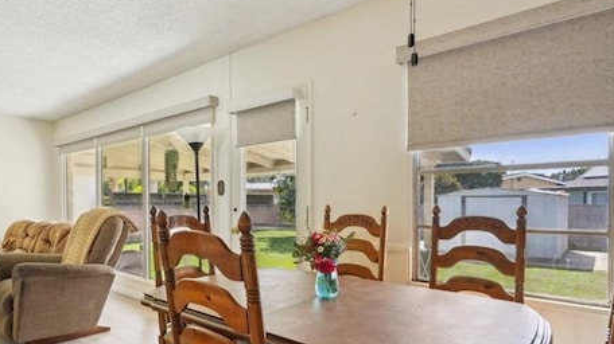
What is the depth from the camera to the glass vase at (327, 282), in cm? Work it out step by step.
Edge pixels: (327, 272), (327, 299)
Real size parallel to the image plane ~ 11.6 cm
Apparent size = 299 - 272 = 27 px
Focal length ~ 390 px
Depth = focal length * real size / apparent size = 390 * 11.6 / 27 = 167.6 cm
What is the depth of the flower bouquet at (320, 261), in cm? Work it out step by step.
Edge pixels: (320, 230), (320, 299)
Real size parallel to the image plane ~ 29.1 cm
Apparent size = 299 - 230 = 69 px
Depth = focal length * real size / apparent size = 390 * 29.1 / 69 = 164.5 cm
